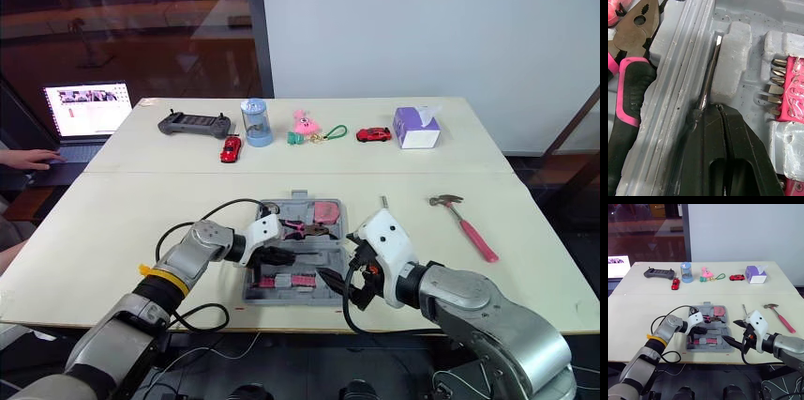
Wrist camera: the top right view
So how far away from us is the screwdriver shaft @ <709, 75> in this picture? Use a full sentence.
The camera is separated from the screwdriver shaft @ <709, 75> by 105 mm.
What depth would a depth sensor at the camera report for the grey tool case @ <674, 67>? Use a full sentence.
The camera is separated from the grey tool case @ <674, 67> by 102 mm.
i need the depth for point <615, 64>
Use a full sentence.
In camera coordinates, point <615, 64> has a depth of 102 mm.
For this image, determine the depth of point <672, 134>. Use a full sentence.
Point <672, 134> lies at roughly 87 mm from the camera.
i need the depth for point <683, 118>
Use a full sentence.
The depth of point <683, 118> is 92 mm.
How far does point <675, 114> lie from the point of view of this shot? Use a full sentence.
Looking through the camera, point <675, 114> is about 91 mm away.
